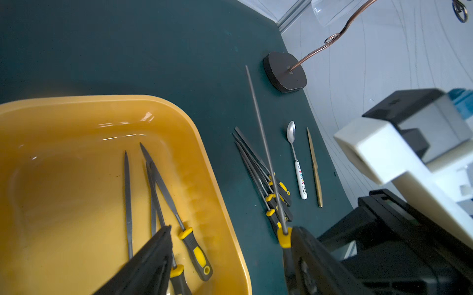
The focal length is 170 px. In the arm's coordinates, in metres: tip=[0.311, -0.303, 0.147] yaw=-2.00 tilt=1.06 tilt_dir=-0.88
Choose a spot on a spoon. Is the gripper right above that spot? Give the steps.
Spoon: at (291, 127)
Spot straight below the gripper: (162, 231)
Offset right in the image ≈ 0.271 m
Offset up in the image ≈ 0.216 m
Image right, in the arm's axes = (cos(yaw), sin(yaw)) = (cos(-2.00), sin(-2.00)) = (-0.416, -0.909)
Image up, in the arm's axes = (-sin(yaw), cos(yaw)) = (0.909, -0.416)
Move = offset right · image right + offset up · image up = 0.271 · (-0.416, -0.909) + 0.216 · (0.909, -0.416) = (0.084, -0.336) m
Target = tip + move = (0.311, -0.303) + (0.084, -0.336) = (0.395, -0.639) m
Distance to move = √(0.084² + (-0.336)²) = 0.346 m
Lined up (within 0.02 m)? 0.346 ≥ 0.02, so no
